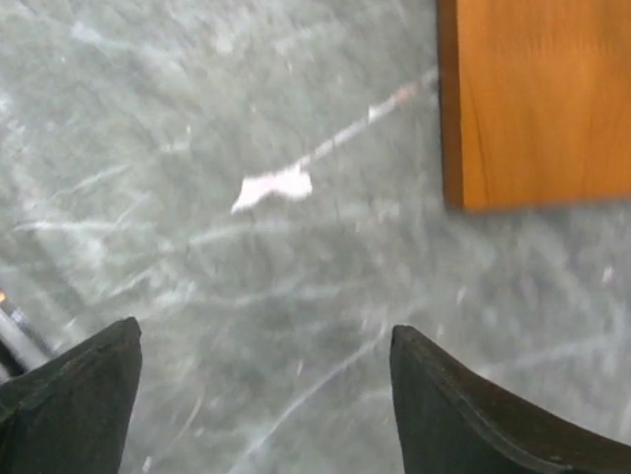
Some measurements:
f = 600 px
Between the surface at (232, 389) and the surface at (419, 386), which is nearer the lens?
surface at (419, 386)
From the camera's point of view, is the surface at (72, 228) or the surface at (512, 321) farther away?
surface at (512, 321)
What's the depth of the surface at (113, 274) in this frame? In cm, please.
23.0
